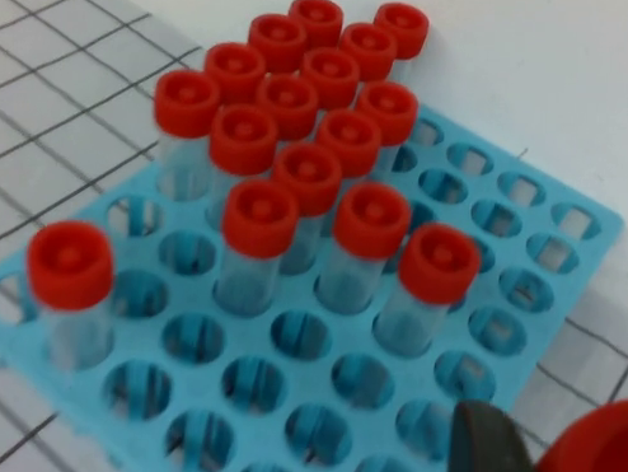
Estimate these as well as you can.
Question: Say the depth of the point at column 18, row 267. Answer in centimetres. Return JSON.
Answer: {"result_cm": 31.2}

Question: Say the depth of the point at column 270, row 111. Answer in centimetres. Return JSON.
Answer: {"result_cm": 30.4}

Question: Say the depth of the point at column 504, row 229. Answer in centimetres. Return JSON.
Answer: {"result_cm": 38.1}

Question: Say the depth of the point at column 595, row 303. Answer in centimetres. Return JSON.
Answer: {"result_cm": 41.5}

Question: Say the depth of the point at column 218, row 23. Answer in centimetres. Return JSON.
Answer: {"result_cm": 47.9}

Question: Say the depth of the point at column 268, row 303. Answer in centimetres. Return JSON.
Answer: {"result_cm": 30.1}

